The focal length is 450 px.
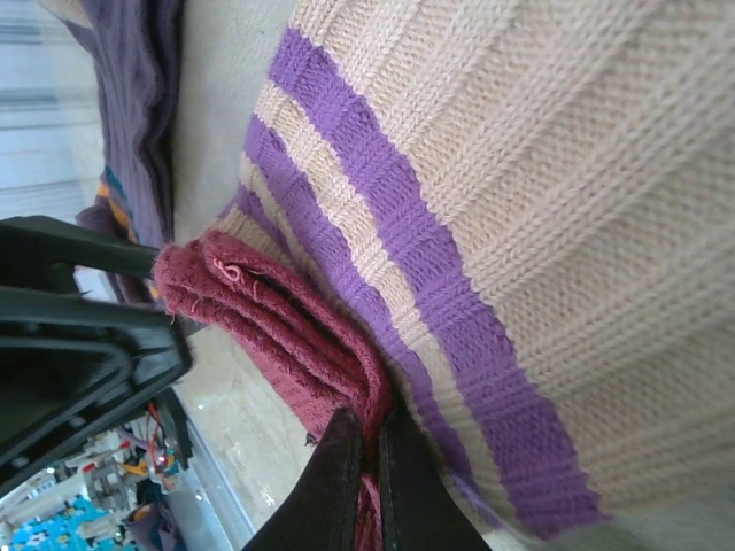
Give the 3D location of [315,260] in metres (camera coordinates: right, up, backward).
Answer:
(-0.010, 0.003, -0.095)

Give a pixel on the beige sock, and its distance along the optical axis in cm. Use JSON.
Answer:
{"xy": [540, 161], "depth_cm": 5.5}

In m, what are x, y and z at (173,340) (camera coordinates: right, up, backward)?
(-0.049, -0.017, -0.116)

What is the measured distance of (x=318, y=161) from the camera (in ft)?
0.272

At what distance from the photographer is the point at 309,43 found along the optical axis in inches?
2.89

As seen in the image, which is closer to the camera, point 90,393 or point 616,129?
point 616,129

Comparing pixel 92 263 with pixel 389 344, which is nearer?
pixel 389 344

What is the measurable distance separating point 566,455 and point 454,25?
0.060 metres

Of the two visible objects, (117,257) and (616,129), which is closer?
(616,129)

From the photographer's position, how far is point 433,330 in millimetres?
75

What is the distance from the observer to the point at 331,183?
0.271 feet

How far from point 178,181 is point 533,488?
7.20 inches

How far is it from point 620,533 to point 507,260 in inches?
1.63

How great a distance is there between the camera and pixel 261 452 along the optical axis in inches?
8.09

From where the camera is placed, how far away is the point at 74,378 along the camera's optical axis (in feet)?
0.391

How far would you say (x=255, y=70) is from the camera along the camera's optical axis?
0.375ft

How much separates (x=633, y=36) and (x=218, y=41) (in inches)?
4.54

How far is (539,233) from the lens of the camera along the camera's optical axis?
57mm
